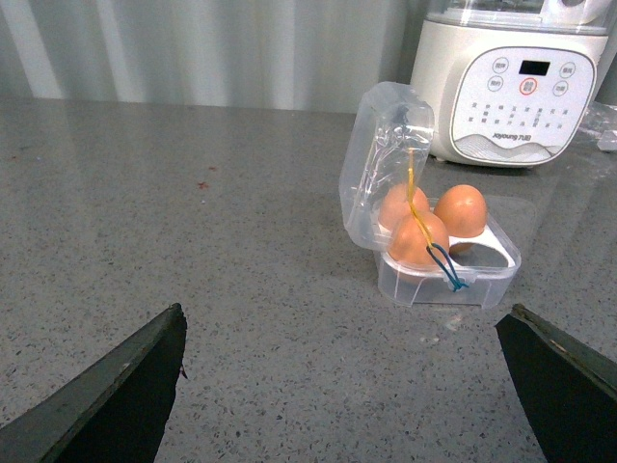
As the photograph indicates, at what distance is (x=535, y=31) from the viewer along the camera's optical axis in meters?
0.418

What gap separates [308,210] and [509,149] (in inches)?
10.53

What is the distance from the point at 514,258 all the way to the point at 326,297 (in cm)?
13.4

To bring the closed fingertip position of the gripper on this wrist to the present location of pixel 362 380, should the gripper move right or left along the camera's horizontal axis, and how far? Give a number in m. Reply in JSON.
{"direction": "right", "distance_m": 0.022}

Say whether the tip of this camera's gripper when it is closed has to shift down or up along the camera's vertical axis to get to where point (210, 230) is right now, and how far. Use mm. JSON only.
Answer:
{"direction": "up", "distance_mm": 28}

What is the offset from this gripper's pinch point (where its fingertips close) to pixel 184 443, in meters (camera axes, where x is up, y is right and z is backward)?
(-0.077, -0.068, -0.081)

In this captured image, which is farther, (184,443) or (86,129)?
(86,129)

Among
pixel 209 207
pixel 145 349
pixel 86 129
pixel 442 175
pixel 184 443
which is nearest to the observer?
pixel 145 349

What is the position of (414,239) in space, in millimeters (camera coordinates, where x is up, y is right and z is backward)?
(-1, 70, -255)

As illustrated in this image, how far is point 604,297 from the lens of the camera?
0.964ft

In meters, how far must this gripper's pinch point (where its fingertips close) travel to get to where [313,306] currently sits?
0.170

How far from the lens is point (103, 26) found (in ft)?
2.145

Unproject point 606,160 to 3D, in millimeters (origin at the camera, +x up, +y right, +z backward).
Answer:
(118, 460, -587)

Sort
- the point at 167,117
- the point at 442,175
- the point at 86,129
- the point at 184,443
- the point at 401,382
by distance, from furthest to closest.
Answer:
the point at 167,117, the point at 86,129, the point at 442,175, the point at 401,382, the point at 184,443

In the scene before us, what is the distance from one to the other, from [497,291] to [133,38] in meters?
0.705

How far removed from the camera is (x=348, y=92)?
2.314 feet

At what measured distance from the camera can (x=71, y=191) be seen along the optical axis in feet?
1.335

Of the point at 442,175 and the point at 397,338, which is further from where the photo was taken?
the point at 442,175

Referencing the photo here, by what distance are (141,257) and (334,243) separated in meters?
0.161

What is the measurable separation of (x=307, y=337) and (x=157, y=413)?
164 millimetres

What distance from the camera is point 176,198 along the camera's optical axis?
1.324ft

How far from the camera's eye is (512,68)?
41.8 centimetres

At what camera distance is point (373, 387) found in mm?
215

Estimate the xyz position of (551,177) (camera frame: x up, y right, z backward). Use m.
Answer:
(0.081, 0.328, -0.513)

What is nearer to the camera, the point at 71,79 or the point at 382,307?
the point at 382,307

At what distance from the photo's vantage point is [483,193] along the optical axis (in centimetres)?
45.6

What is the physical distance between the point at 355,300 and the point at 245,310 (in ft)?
0.255
